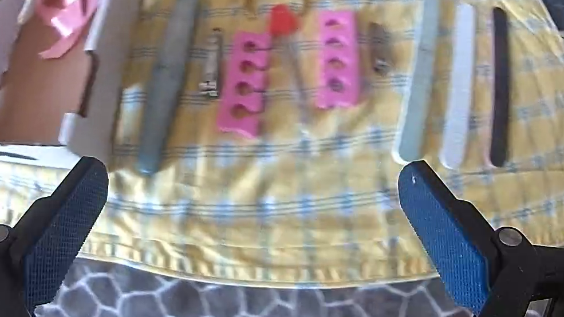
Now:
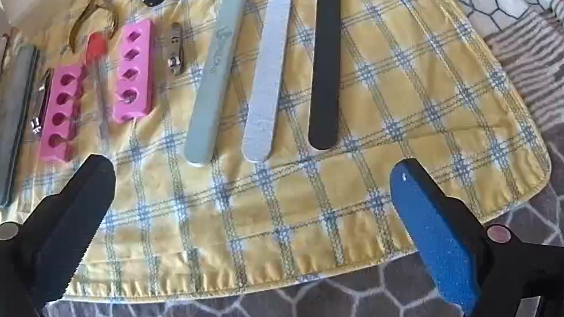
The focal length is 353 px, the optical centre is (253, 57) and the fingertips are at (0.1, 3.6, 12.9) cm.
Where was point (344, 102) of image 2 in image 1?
[511, 132]
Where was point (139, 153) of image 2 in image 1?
[343, 143]
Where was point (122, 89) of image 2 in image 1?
[328, 75]
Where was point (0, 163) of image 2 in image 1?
[154, 122]
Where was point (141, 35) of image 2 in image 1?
[342, 25]
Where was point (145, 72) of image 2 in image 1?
[354, 65]
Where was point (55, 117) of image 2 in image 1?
[238, 85]
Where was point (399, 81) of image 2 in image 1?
[543, 125]
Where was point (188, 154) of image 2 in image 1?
[402, 152]
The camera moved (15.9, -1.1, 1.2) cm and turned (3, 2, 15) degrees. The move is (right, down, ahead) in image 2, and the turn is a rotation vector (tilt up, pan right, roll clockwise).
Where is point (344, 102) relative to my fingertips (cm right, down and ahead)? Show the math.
Same point in image 1: (511, 132)
Lens distortion: too large to triangulate
Depth by eye ≈ 22.9 cm
Right of the camera ≈ 6.1 cm
Down from the camera ≈ 3.0 cm
Offset = (right, down, depth) − fingertips = (6.1, 3.0, 22.9) − (0.1, 3.6, 12.9) = (6.0, -0.6, 10.0) cm
Between the fingers? no
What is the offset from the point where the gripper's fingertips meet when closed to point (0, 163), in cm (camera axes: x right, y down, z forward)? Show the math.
Same point in image 1: (154, 122)
Lens distortion: too large to triangulate
Depth by eye ≈ 25.1 cm
Right of the camera ≈ -23.1 cm
Down from the camera ≈ 9.6 cm
Offset = (right, down, depth) − fingertips = (-23.1, 9.6, 25.1) − (0.1, 3.6, 12.9) = (-23.2, 6.0, 12.2) cm
Between the fingers? no
